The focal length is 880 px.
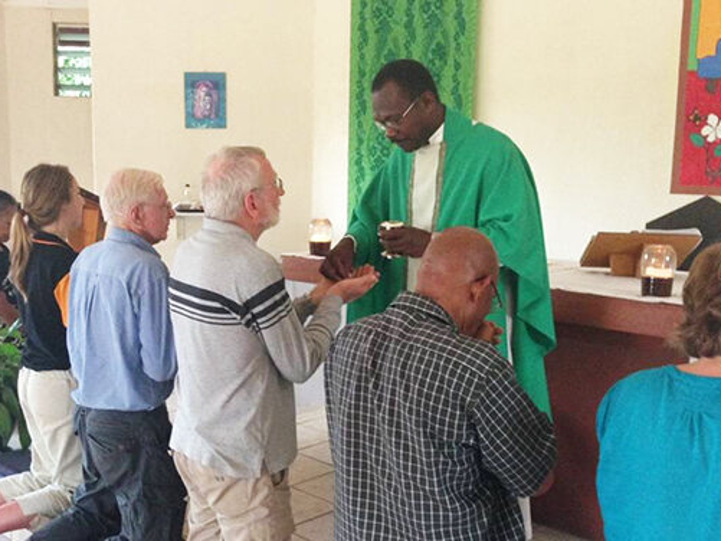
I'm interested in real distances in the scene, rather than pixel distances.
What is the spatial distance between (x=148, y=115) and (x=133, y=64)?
15.7 inches

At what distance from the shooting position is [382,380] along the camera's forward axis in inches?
62.5

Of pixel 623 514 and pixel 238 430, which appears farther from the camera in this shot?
pixel 238 430

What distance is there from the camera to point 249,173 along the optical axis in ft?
6.60

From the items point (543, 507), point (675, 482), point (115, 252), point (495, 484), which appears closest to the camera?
point (675, 482)

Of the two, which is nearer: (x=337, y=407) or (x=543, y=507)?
(x=337, y=407)

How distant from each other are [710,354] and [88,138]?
7533mm

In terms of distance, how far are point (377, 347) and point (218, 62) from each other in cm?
542

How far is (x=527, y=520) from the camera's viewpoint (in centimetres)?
238

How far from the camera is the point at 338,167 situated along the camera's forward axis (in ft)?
22.3

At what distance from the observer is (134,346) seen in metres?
2.37

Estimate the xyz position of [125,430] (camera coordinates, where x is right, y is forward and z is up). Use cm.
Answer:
(-65, 241, -45)

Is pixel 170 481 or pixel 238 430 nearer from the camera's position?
pixel 238 430

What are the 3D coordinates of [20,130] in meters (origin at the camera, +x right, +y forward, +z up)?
(-3.12, 7.91, 1.29)

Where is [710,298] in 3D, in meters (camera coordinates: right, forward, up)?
(0.52, 1.33, -0.04)

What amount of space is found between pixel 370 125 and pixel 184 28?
1.59 meters

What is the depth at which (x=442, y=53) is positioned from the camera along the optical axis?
6.03 metres

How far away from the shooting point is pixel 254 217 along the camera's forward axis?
80.0 inches

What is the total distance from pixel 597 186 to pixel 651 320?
305 cm

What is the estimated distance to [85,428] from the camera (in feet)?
8.18

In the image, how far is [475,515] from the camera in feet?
5.16

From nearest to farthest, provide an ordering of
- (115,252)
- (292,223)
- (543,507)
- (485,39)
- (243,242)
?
(243,242), (115,252), (543,507), (485,39), (292,223)

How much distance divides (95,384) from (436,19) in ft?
14.3
